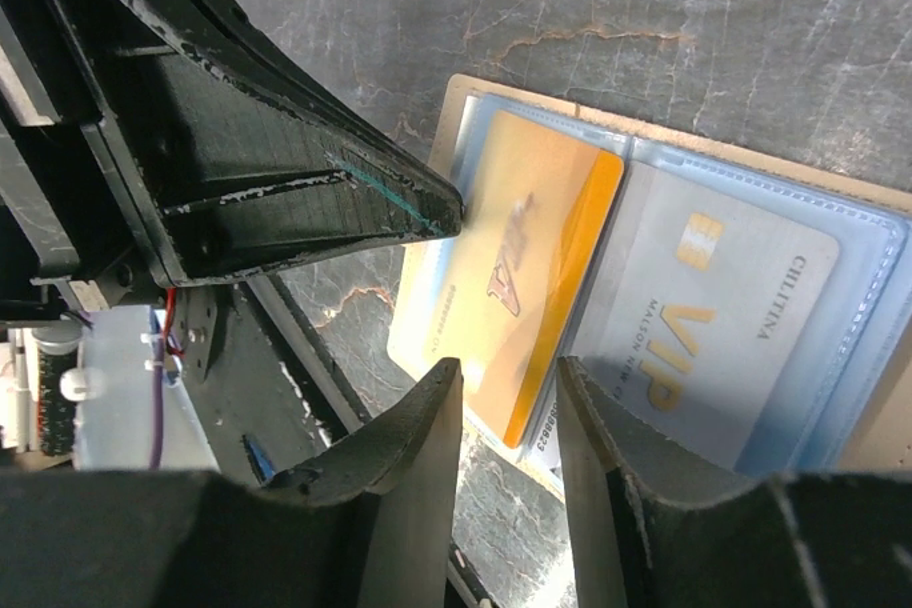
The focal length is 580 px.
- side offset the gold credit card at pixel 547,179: 10 millimeters to the right
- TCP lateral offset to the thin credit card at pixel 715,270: 44 millimeters to the right
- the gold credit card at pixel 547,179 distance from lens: 159 millimeters
